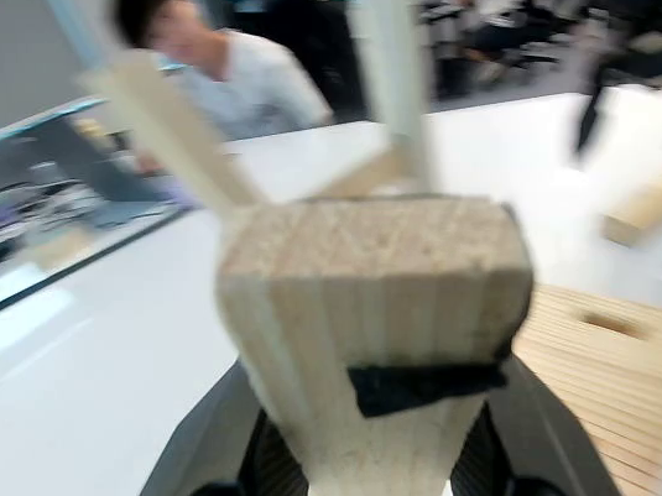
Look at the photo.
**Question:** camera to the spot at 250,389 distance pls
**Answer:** 6.6 centimetres

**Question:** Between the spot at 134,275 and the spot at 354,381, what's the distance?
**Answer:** 60.3 centimetres

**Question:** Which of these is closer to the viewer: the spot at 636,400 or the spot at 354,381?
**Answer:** the spot at 354,381

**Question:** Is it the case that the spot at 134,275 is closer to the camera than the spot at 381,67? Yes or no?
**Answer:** no

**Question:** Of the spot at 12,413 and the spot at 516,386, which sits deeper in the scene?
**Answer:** the spot at 12,413

